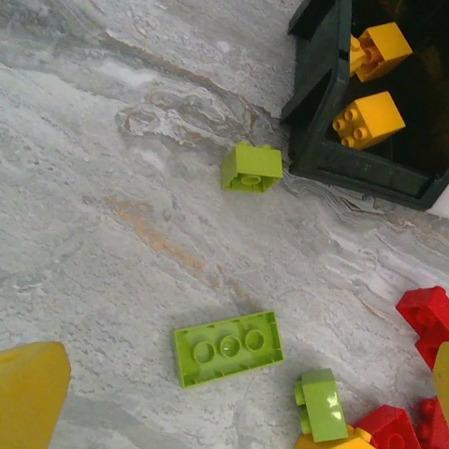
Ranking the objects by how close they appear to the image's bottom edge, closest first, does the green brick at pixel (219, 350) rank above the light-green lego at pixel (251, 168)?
Yes.
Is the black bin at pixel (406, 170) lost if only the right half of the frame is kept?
No.
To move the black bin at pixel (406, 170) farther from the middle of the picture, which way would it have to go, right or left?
Right.
